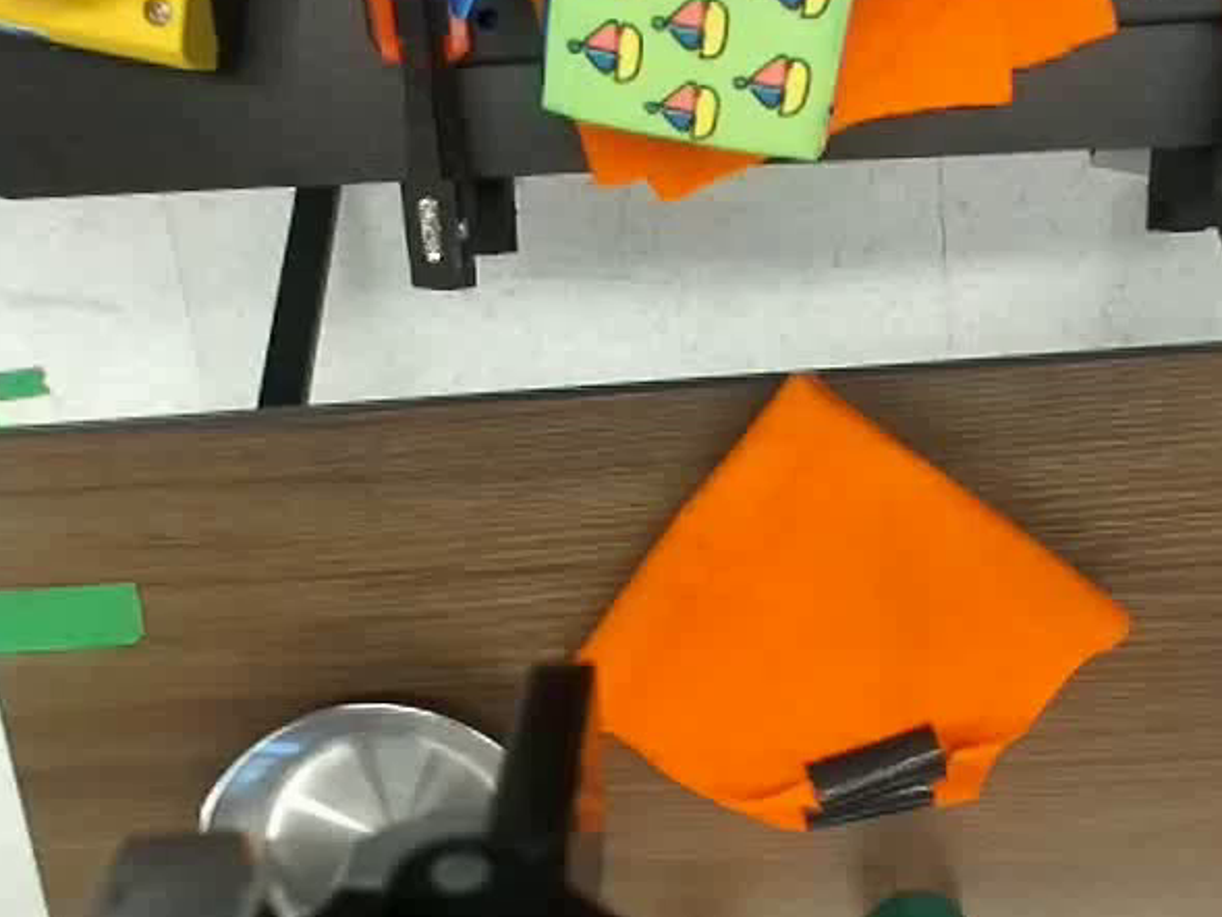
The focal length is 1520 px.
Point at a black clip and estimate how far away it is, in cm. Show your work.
Pixel: (880, 774)
Edge pixels: (817, 801), (945, 759)
Size in the image = √((945 − 817)² + (801 − 759)²) = 135 px
True size ≈ 5.0 cm
Distance = focal length × true size ÷ size in the image = 1520 × 5.0 ÷ 135 = 56.3 cm
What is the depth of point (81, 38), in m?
0.443
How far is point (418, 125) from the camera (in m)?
0.470
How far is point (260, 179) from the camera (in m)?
0.503
